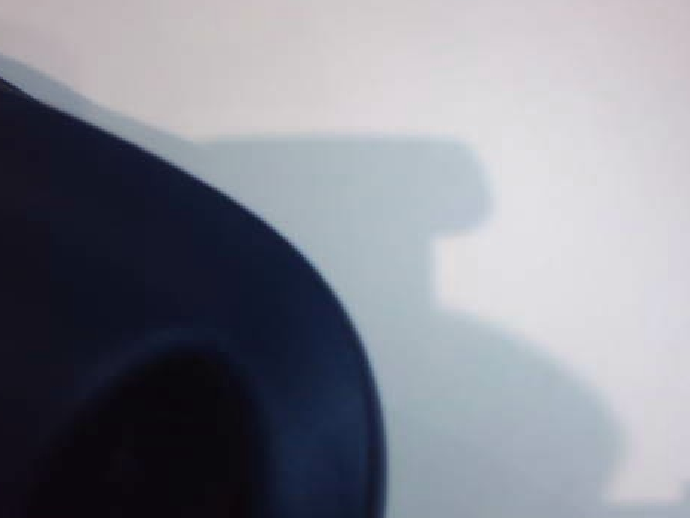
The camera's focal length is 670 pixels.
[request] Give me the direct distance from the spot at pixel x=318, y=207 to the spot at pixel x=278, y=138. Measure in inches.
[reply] 0.9
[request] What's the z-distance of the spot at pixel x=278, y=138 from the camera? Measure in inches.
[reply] 7.7
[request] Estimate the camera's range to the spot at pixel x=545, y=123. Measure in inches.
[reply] 7.6
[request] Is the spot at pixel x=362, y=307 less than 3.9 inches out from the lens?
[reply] Nope.
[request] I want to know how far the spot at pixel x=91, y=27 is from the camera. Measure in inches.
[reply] 8.1
